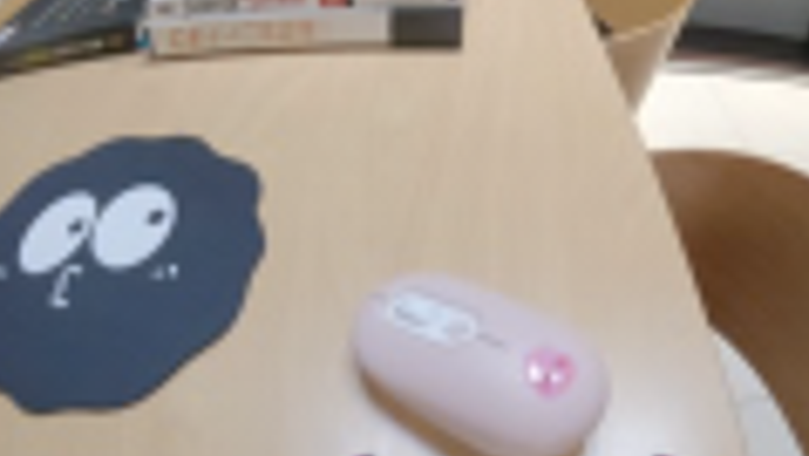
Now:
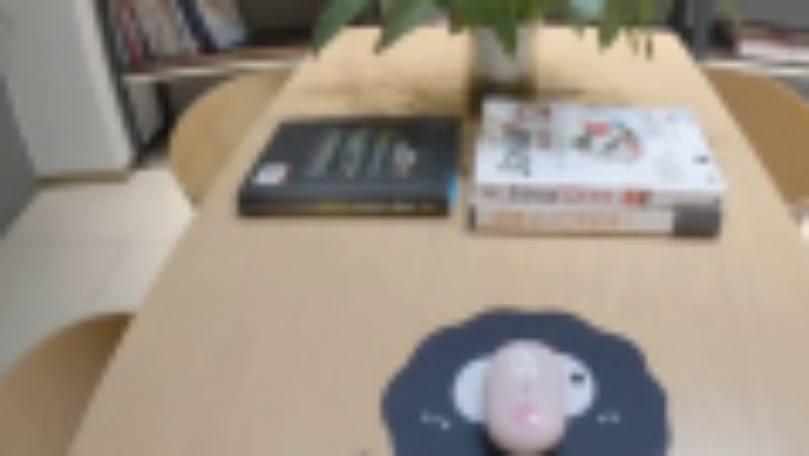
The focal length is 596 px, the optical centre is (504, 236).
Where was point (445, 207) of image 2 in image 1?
[132, 38]
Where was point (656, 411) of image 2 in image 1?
[243, 263]
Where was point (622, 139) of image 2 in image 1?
out of view
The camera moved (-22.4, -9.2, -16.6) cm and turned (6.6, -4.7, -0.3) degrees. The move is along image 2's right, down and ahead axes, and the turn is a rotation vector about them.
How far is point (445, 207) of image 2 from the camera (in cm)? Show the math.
In image 1: (132, 38)
Lens distortion: too large to triangulate
Estimated depth ≈ 63.0 cm
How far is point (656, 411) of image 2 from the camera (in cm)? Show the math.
In image 1: (243, 263)
Lens distortion: too large to triangulate
Estimated depth ≈ 44.1 cm
